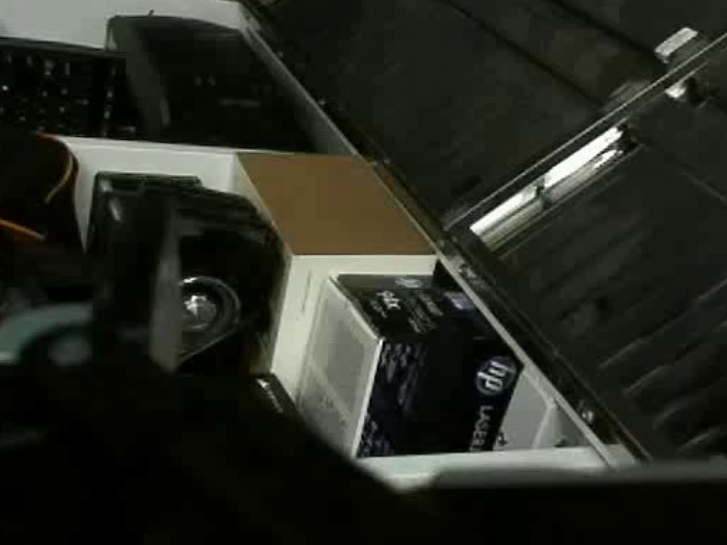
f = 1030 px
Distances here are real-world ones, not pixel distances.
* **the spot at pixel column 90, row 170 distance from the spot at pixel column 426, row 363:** 0.404 m
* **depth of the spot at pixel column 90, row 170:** 1.023 m
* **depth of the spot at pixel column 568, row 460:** 0.732 m
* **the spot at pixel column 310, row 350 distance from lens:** 0.958 m
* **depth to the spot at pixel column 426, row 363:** 0.872 m
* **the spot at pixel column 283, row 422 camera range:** 0.095 m
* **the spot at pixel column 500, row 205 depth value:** 0.938 m
